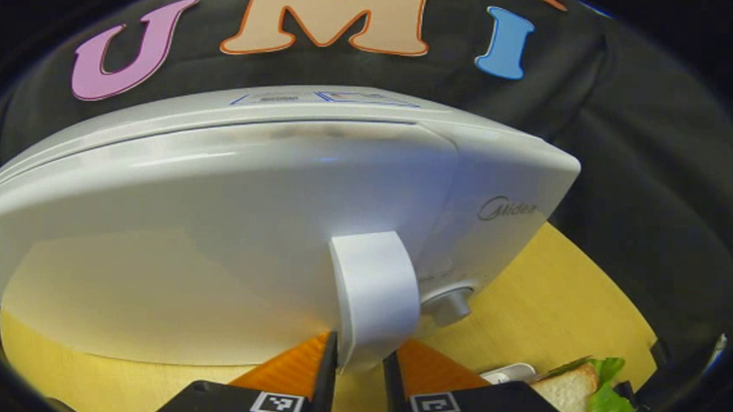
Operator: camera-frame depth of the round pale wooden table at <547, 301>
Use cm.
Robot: 31.5
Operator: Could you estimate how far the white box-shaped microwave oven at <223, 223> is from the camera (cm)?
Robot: 7.8
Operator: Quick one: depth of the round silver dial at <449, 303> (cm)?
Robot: 14.2
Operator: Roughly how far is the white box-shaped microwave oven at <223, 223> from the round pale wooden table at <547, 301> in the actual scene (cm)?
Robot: 42.0
